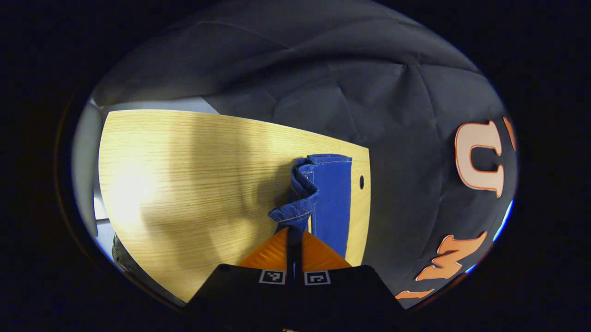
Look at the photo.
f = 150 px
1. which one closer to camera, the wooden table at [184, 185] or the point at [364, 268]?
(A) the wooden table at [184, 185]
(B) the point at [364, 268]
B
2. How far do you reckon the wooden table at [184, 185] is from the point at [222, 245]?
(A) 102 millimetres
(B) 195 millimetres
A
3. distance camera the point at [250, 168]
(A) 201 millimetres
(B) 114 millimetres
A
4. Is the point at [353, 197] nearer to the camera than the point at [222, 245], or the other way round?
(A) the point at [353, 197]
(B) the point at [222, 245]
B
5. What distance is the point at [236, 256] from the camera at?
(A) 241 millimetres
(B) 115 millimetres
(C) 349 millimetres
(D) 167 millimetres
D
